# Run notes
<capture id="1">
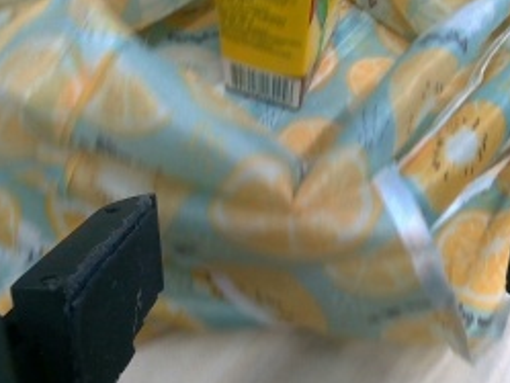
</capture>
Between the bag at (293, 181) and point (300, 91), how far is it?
9.8 centimetres.

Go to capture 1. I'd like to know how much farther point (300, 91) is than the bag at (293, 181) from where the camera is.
8.7 centimetres.

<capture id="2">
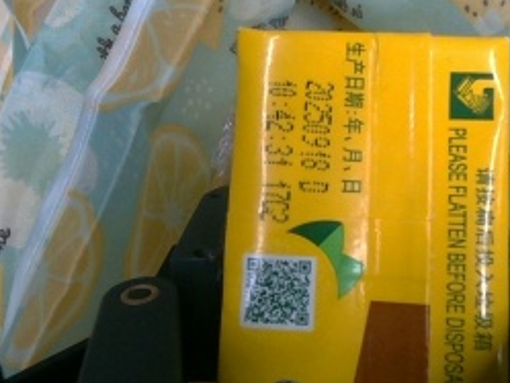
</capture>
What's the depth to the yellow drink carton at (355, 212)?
5.1 centimetres.

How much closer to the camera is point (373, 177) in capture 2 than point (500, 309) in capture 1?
10.4 centimetres.

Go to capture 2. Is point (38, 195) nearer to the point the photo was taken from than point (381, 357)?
No.

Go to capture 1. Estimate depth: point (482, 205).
18.8 centimetres.

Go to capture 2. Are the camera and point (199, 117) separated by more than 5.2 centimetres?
Yes.

